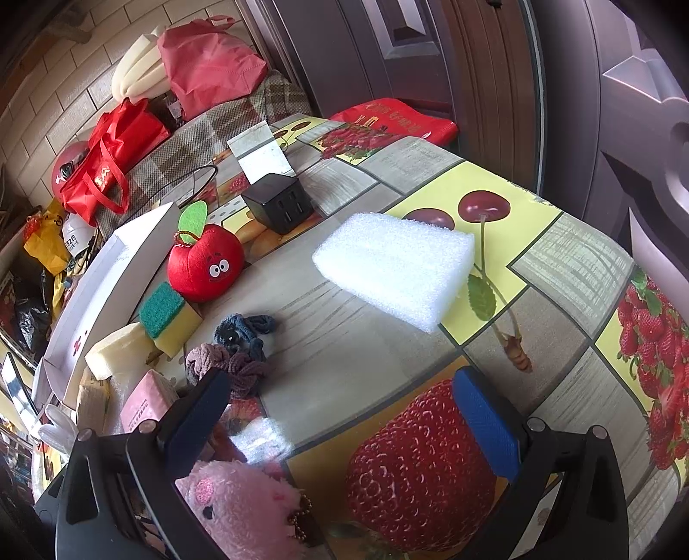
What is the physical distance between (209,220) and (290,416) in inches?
11.35

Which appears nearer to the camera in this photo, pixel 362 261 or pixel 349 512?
pixel 349 512

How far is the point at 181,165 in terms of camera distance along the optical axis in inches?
22.55

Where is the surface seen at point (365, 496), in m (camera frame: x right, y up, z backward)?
(0.010, -0.088, -0.089)

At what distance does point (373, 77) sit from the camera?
1.865 feet

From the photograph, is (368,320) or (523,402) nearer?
(523,402)

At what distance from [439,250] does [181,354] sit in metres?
0.192

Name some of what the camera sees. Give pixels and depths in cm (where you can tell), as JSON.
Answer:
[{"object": "white foam block", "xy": [396, 267], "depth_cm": 13.0}, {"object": "plush toy", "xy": [241, 513]}, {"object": "black charger cube", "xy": [278, 207], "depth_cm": 21.0}]

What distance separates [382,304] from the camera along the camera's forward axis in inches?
5.31

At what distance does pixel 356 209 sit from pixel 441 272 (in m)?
0.117

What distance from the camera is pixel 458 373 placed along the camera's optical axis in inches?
3.96

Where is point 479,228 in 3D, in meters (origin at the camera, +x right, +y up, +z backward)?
(0.088, 0.040, -0.151)

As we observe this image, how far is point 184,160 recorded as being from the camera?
0.569m

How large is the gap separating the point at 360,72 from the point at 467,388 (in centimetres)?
82.2

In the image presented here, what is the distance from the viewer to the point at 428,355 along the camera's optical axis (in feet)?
0.394

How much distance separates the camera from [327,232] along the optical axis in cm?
20.9

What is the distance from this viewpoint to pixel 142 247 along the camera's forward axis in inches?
9.82

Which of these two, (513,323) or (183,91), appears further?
(183,91)
